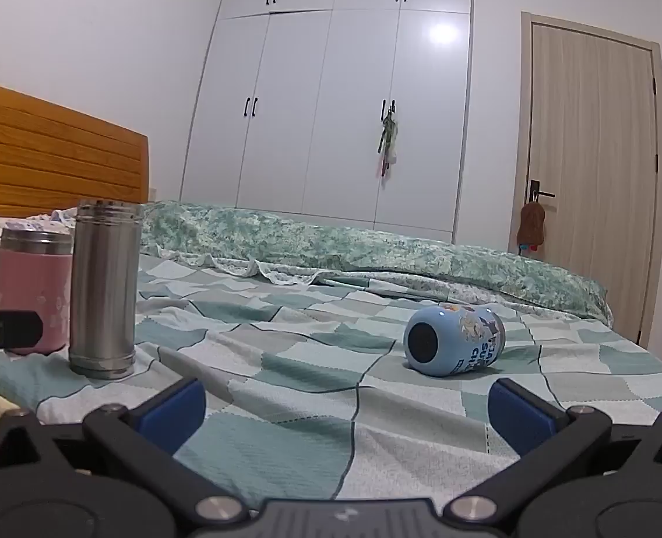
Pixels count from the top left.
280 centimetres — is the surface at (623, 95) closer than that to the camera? Yes
